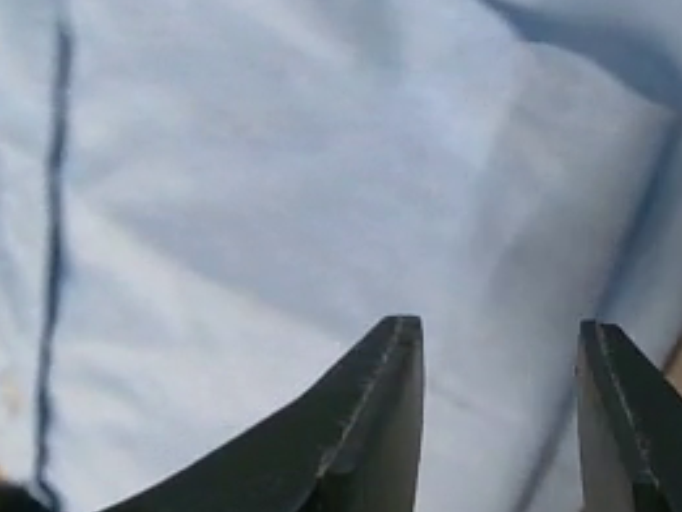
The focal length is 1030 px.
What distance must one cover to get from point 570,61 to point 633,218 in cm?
2.7

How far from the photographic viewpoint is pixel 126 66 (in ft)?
0.659

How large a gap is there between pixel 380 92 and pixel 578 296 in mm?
48

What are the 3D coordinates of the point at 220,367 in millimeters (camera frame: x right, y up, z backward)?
(-23, -22, -213)

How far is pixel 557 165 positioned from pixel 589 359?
1.74 inches

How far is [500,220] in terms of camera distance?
0.168 meters

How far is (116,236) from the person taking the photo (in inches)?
8.60

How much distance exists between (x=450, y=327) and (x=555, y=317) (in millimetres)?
20

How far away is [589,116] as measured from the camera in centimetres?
15.2

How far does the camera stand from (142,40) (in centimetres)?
19.6

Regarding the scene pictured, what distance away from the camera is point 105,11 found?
20.1cm

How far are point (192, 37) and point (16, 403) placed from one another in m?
0.126

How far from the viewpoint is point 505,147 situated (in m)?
0.163

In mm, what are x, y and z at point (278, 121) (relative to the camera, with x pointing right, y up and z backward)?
(-11, 24, -186)

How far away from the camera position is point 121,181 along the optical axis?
0.212m

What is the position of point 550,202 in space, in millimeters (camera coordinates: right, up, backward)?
(34, 9, -162)

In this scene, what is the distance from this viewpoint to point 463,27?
16.3cm
